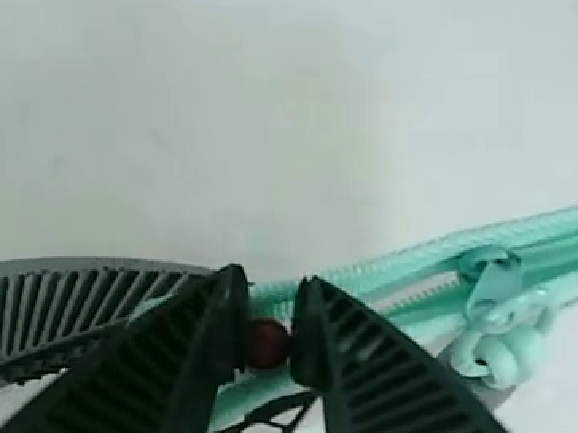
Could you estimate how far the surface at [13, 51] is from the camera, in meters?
About 0.354 meters.
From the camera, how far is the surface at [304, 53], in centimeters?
37.0 centimeters, roughly.
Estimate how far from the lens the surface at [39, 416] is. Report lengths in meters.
It's 0.093 meters away.
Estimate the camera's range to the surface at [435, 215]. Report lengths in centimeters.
35.9 centimeters.
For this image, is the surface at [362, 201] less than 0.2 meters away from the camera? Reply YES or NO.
NO
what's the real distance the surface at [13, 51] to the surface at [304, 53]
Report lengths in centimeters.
Approximately 14.6 centimeters.
